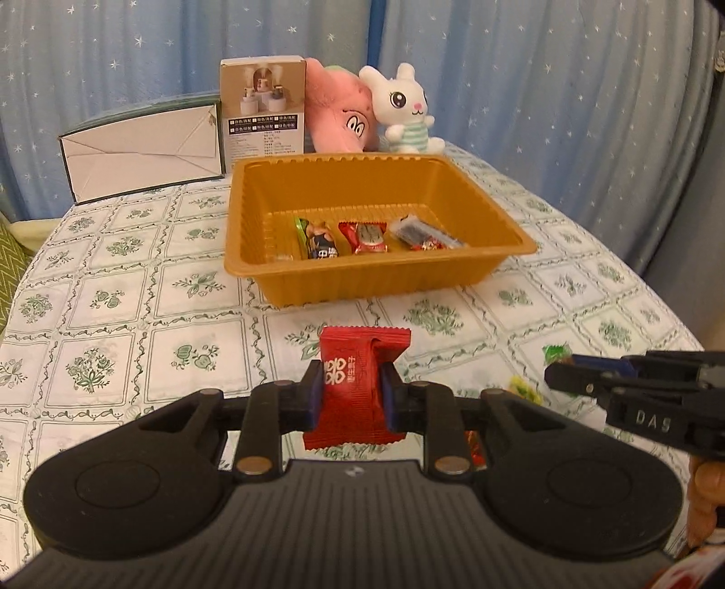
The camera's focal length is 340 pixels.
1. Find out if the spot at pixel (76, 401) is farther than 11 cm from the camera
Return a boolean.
True
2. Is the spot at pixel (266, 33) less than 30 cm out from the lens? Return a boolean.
False
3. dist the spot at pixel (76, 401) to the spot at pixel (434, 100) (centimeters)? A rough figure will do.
About 86 cm
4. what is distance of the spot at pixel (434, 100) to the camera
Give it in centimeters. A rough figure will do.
About 71 cm
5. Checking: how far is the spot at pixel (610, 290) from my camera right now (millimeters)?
About 348 mm
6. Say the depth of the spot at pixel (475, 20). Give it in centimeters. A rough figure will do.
About 61 cm
